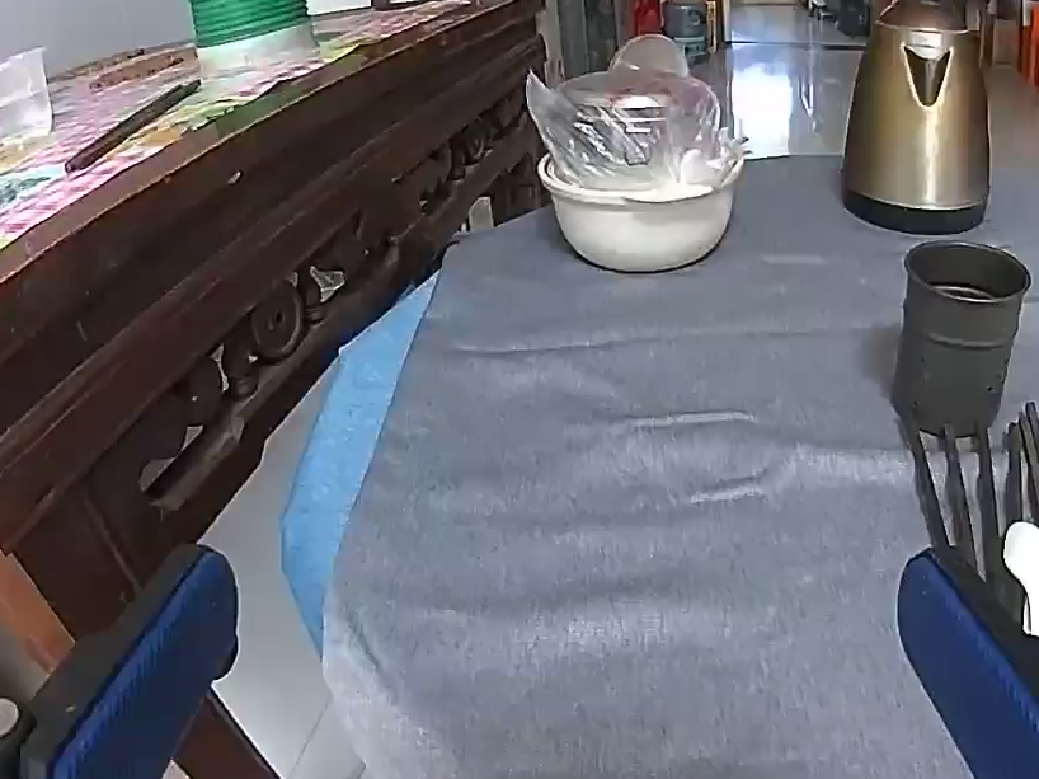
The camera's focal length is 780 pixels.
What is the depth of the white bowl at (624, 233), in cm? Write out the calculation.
Real size ≈ 15.0 cm
Opposite edges: (555, 212), (729, 222)
Size in the image = √((729 - 555)² + (222 - 212)²) = 174 px
Depth = focal length · real size / size in the image = 780 · 15.0 / 174 = 67.2 cm
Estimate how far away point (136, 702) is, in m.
0.077
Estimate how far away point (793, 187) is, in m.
0.814
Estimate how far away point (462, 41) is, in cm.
79.5
